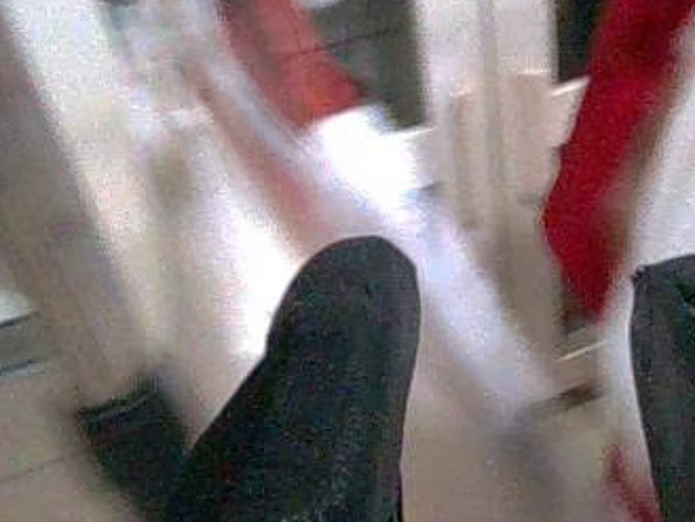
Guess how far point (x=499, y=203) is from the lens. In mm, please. Somewhere near 831 mm.
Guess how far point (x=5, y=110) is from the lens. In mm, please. Somewhere near 153 mm.
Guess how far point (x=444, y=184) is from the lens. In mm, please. Somewhere near 799 mm.
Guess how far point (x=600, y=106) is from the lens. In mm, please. Somewhere near 444 mm.
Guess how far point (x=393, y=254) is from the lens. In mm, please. Somewhere near 105 mm.
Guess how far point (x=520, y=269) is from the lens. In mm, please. Somewhere near 877 mm.
